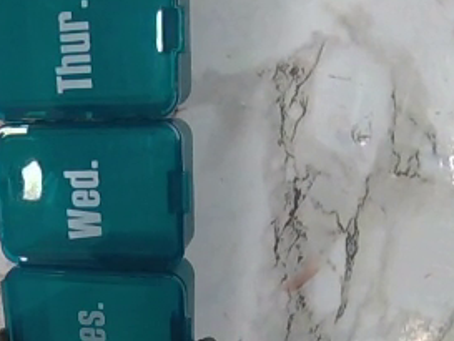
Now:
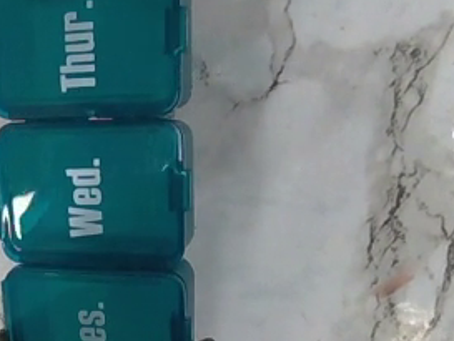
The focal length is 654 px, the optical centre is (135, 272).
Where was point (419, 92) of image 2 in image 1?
[302, 104]
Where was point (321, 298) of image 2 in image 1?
[238, 298]
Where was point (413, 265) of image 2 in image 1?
[316, 259]
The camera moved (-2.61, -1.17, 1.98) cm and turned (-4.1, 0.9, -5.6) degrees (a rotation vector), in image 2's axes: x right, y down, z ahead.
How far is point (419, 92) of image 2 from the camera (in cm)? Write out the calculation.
Same point in image 1: (302, 104)
Lens distortion: small
Corrected for the turn = (302, 104) rotated by (4.1, -0.9, 5.6) degrees = (313, 71)
Disparity in x = 313 - 419 = -106 px
Pixels from centre = 313 - 135 = 178 px
Depth = (focal length * move right - pixels from centre * move ahead) / disparity = (654 * (-2.61) - 178 * 1.98) / (-106) = (-1706.94 - 352.44) / (-106) = -2059.38 / (-106) = 19.4 cm
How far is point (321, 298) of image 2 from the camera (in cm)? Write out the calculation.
Same point in image 1: (238, 298)
Lens distortion: small
Corrected for the turn = (238, 298) rotated by (4.1, -0.9, 5.6) degrees = (227, 261)
Disparity in x = 227 - 321 = -94 px
Pixels from centre = 227 - 135 = 92 px
Depth = (focal length * move right - pixels from centre * move ahead) / disparity = (654 * (-2.61) - 92 * 1.98) / (-94) = (-1706.94 - 182.16) / (-94) = -1889.1 / (-94) = 20.1 cm
